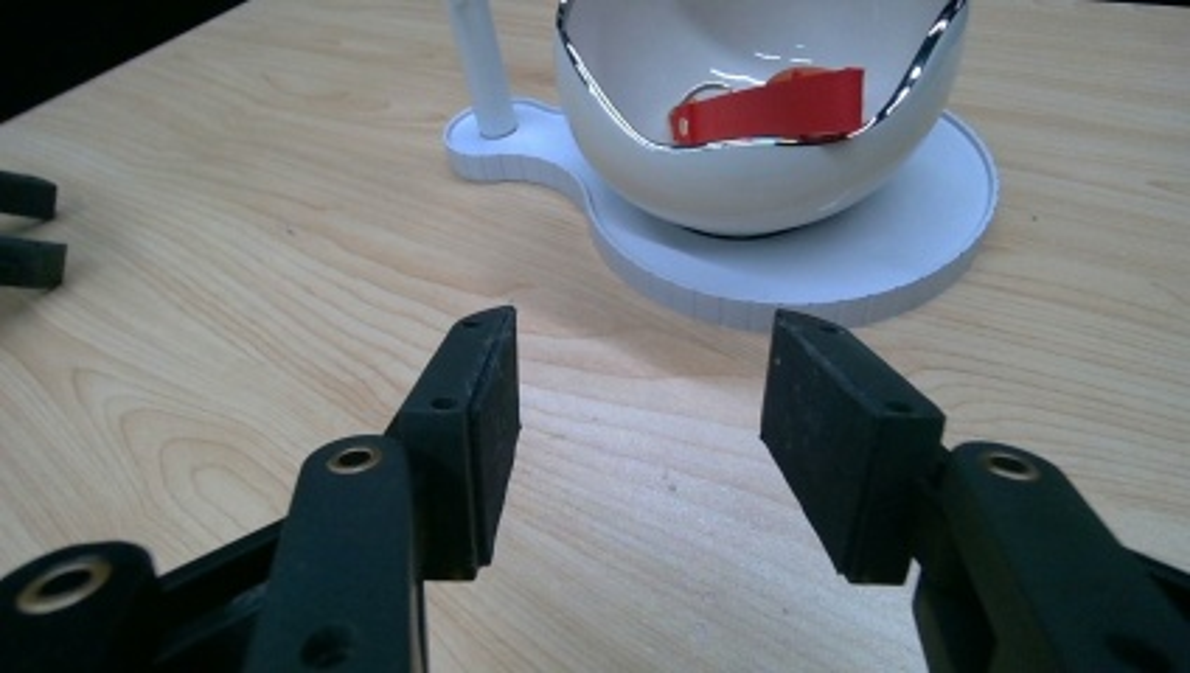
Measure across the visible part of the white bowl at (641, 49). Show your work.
True size: about 11.7 cm
Edges: (568, 117), (936, 117)
Size in pixels = 936 - 568 = 368 px
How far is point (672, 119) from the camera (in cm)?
26.0
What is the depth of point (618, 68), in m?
0.252
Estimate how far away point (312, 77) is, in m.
0.426
